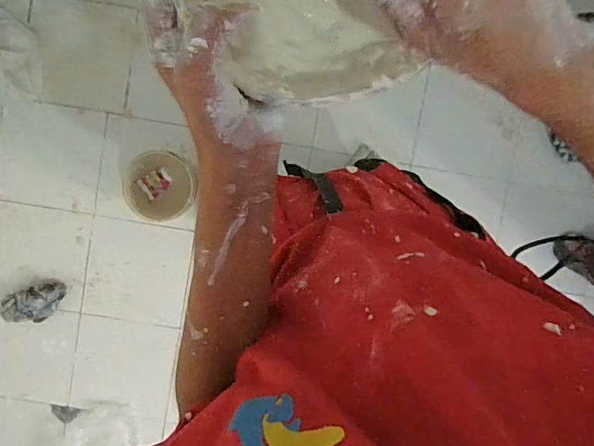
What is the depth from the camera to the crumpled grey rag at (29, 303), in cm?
139.1
